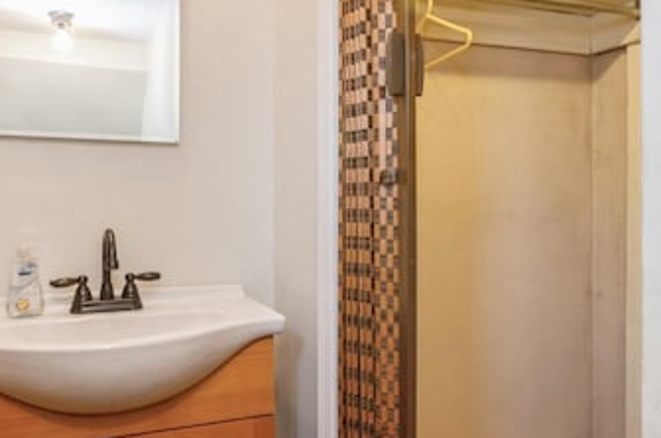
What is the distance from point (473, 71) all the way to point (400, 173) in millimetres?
997

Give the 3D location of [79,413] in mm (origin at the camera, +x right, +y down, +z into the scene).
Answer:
(-475, 369, 1110)

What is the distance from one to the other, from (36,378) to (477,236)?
1432 mm

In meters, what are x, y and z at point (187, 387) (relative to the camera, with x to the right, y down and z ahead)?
(-0.29, 0.34, 1.20)

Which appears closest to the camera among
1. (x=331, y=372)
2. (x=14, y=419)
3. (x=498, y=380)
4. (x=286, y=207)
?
(x=14, y=419)

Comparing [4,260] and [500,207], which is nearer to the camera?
[4,260]

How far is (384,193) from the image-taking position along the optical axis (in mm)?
1226

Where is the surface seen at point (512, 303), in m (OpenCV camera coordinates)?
(0.61, 0.29, 2.08)

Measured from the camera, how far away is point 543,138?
2.15m

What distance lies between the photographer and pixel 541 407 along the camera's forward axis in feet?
6.95

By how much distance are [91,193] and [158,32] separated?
1.51 ft

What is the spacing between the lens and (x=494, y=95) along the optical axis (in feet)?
6.80

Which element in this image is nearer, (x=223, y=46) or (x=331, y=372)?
(x=331, y=372)

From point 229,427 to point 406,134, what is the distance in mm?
698

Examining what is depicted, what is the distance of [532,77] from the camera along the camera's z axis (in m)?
2.13

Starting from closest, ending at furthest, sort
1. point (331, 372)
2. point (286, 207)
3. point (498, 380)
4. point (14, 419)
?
point (14, 419) < point (331, 372) < point (286, 207) < point (498, 380)

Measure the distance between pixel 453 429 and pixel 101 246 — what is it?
125cm

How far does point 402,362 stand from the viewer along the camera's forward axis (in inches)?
46.2

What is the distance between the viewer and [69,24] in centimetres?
151

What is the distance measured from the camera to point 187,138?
1642 millimetres

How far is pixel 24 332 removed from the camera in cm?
127

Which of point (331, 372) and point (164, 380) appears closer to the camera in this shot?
point (164, 380)

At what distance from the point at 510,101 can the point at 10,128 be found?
5.03 ft
